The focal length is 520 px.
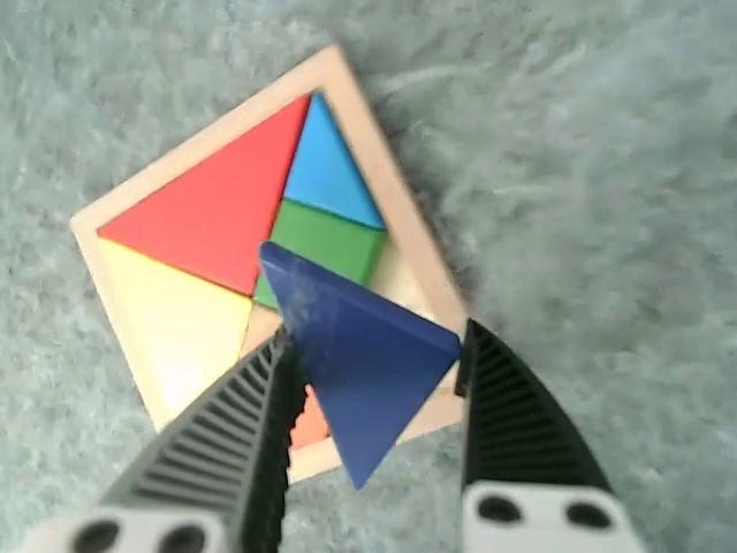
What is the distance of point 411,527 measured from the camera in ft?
0.561

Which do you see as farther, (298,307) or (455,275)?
(455,275)

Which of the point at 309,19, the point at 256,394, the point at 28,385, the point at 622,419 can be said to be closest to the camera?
the point at 256,394

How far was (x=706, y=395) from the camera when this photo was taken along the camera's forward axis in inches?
5.64

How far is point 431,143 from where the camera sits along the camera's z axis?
16.3cm

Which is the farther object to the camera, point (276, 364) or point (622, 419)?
point (622, 419)

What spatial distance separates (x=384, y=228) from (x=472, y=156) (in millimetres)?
35

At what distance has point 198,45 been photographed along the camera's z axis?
18.7 cm

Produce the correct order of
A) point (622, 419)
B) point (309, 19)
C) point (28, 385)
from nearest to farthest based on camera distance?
point (622, 419)
point (309, 19)
point (28, 385)

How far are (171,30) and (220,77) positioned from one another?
1.10 inches

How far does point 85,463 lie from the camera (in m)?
0.211

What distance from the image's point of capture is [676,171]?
0.143 m

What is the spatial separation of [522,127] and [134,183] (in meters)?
0.133

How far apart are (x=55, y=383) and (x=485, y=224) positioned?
18.4 cm

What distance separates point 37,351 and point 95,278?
53mm

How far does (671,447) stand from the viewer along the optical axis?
0.481 ft

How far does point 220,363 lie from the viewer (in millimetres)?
179

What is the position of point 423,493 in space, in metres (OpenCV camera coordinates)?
(0.018, 0.070, 0.169)

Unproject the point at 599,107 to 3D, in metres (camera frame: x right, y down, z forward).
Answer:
(0.066, -0.048, 0.148)

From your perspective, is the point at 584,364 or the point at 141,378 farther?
the point at 141,378

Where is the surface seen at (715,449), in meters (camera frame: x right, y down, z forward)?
(0.096, 0.047, 0.143)

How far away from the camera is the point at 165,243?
18.3cm

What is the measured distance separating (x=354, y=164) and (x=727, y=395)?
125 mm
